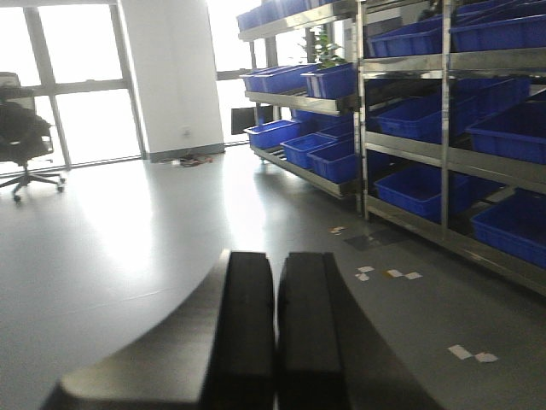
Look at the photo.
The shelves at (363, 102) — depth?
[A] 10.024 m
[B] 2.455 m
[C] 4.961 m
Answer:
B
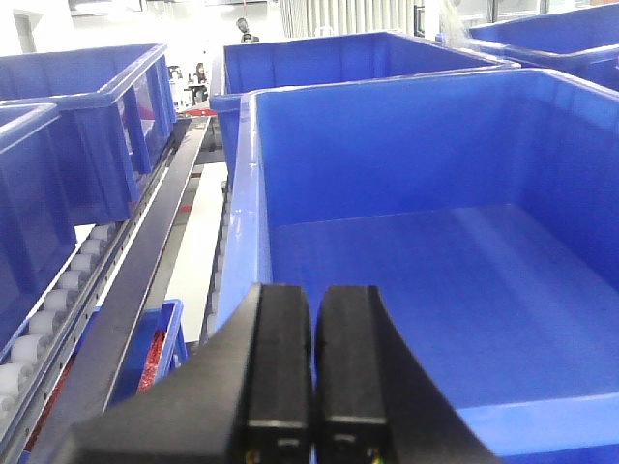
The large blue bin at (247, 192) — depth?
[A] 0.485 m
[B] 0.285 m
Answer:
B
